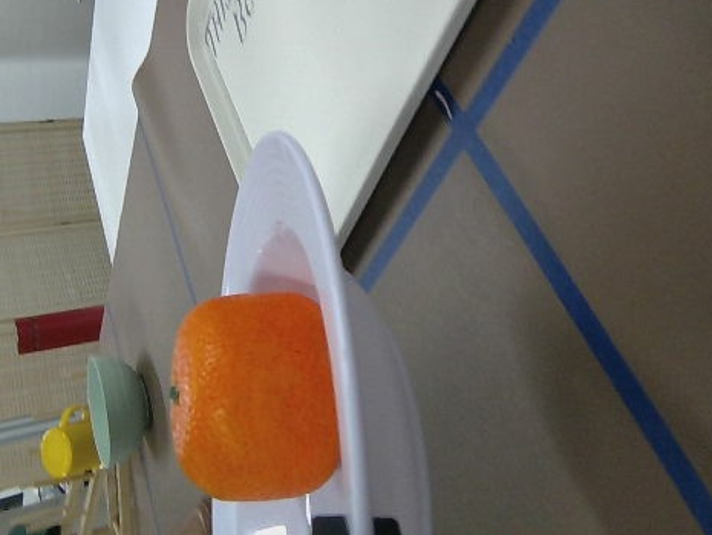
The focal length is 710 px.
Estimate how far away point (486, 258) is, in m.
0.285
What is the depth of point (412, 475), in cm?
15.9
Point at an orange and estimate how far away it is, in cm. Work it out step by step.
Pixel: (254, 420)
Endpoints: (242, 296), (260, 498)
Size in pixels = √((260 - 242)² + (498 - 296)²) = 203 px
True size ≈ 5.4 cm
Distance = focal length · true size / size in pixels = 710 · 5.4 / 203 = 18.9 cm
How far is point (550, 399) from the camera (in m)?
0.260
